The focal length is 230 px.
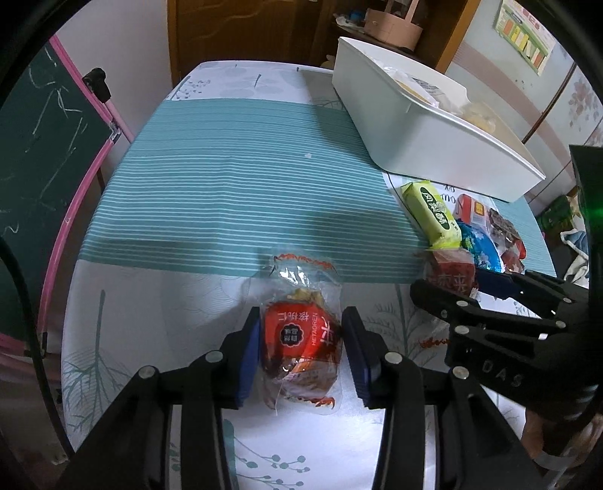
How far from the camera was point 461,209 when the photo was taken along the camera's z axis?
200 mm

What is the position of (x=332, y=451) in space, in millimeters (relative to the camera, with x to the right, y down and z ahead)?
(19, 116, 99)

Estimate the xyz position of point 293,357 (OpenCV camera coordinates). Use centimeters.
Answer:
(-0.3, 4.2, 8.9)

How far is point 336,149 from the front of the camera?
21.2 centimetres

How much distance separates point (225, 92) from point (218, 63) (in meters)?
0.15

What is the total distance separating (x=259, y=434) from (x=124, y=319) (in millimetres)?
107

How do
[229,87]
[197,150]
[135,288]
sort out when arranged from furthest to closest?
[229,87], [197,150], [135,288]

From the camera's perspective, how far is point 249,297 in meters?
0.14

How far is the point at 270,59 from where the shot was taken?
997 millimetres

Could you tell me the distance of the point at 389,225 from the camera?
6.99 inches

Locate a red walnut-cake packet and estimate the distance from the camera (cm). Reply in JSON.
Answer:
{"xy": [299, 339], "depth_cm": 9.3}

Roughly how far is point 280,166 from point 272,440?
0.20m

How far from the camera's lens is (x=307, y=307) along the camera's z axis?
0.10 m

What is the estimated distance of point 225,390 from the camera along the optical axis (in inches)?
2.44

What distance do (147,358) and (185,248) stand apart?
0.250 feet

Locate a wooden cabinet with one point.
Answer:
(245, 29)

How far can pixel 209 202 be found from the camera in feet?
0.52

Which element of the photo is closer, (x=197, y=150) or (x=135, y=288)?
(x=135, y=288)

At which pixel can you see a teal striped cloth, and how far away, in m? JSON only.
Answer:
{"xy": [245, 188], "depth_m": 0.171}

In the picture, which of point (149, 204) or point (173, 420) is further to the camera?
point (149, 204)
